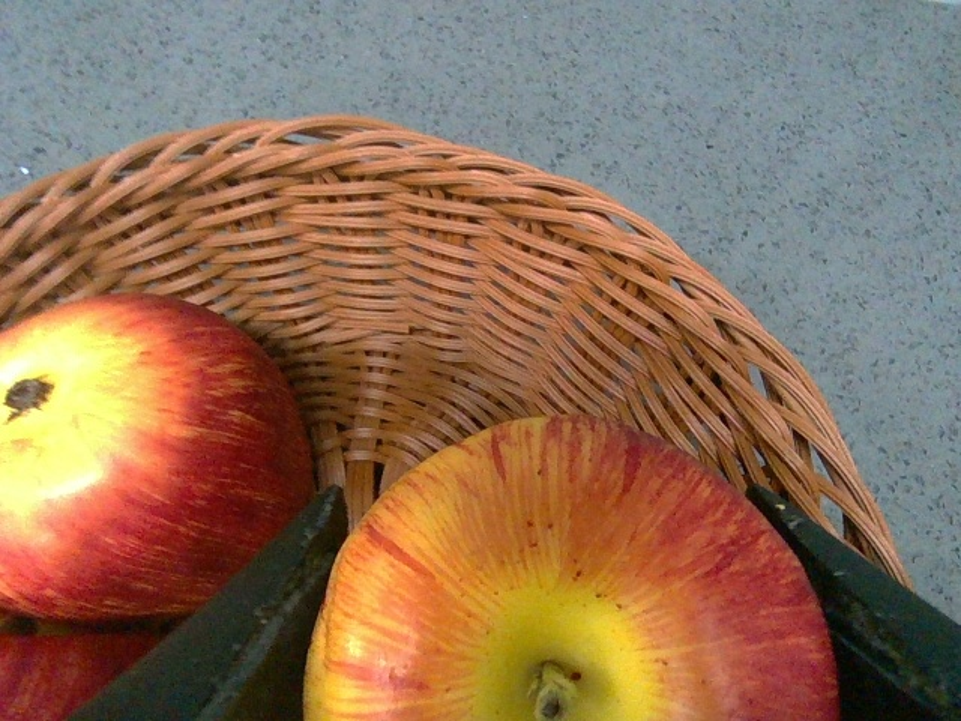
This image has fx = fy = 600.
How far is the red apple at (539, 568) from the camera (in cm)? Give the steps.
True size ~ 5.6 cm
Edges: (334, 568), (802, 568)
Size in the image = 802 - 334 = 468 px
Depth = focal length * true size / size in the image = 600 * 5.6 / 468 = 7.2 cm
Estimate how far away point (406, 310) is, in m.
0.179
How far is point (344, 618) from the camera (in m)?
0.067
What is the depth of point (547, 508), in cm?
6.9
